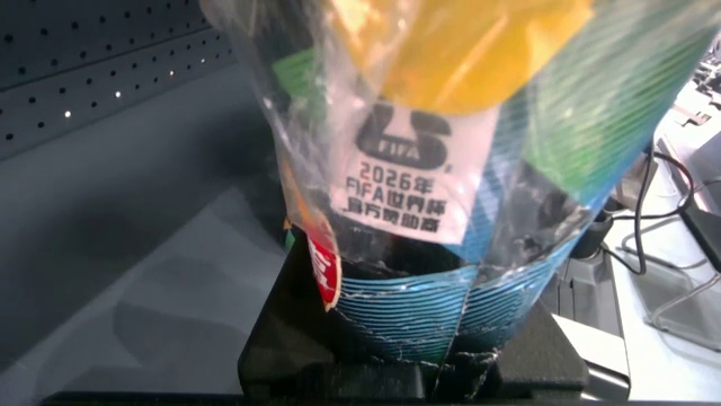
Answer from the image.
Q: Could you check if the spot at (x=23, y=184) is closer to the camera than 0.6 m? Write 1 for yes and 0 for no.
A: 1
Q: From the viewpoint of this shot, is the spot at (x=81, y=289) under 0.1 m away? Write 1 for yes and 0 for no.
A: 0
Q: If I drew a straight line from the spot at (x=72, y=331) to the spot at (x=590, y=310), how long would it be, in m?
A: ~0.480 m
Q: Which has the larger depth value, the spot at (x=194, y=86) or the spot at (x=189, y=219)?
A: the spot at (x=194, y=86)
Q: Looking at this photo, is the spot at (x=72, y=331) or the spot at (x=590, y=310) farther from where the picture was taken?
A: The spot at (x=590, y=310) lies farther out.
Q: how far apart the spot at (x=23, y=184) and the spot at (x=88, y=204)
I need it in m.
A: Straight line: 0.049 m.
